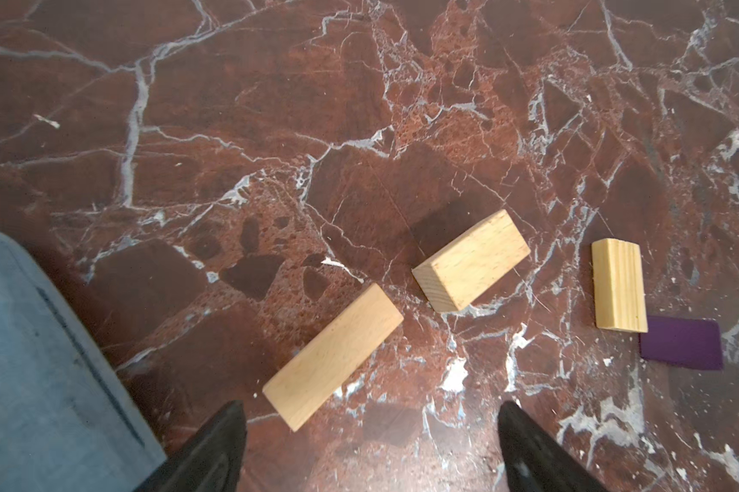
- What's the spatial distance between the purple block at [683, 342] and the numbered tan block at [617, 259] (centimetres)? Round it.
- 7cm.
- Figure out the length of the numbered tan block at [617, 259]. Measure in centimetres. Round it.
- 6cm.
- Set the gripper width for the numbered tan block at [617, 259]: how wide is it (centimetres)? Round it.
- 3cm.
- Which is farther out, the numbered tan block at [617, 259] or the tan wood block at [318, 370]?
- The numbered tan block.
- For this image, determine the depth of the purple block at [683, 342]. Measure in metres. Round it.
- 0.20m.
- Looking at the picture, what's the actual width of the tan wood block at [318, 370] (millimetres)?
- 26mm.
